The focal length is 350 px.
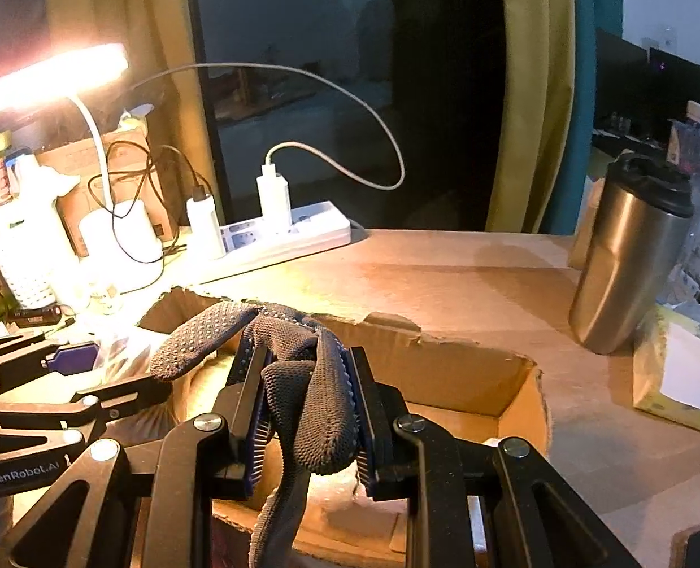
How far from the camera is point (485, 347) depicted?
19.8 cm

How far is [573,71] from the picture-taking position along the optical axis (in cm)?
59.7

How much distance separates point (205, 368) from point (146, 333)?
0.305 ft

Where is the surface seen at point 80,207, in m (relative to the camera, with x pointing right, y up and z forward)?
(-0.354, 0.099, 0.352)

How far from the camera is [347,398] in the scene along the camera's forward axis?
3.56 inches

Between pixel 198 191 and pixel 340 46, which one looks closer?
pixel 198 191

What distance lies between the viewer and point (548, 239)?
0.41 metres

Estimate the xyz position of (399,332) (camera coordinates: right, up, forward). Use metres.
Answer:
(0.030, -0.029, 0.210)

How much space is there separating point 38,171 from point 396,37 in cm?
73.9

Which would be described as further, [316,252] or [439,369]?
[316,252]

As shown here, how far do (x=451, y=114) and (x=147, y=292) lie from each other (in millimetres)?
781

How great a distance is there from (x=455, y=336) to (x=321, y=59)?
60.4 cm

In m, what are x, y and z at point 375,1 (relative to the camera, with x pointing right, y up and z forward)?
(0.079, 0.612, 0.576)

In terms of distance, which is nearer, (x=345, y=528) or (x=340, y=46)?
(x=345, y=528)

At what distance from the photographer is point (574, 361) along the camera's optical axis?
263mm

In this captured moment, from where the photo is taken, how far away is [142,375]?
0.496ft

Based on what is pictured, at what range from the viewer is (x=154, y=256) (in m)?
0.38

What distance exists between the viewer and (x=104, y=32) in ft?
1.03

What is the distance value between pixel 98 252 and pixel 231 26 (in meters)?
0.49

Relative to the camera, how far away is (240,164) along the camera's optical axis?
0.58 metres

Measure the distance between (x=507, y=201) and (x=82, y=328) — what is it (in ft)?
2.92

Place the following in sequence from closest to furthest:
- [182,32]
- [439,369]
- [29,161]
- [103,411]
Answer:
[103,411], [439,369], [29,161], [182,32]

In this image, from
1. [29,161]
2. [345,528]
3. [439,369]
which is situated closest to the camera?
[345,528]
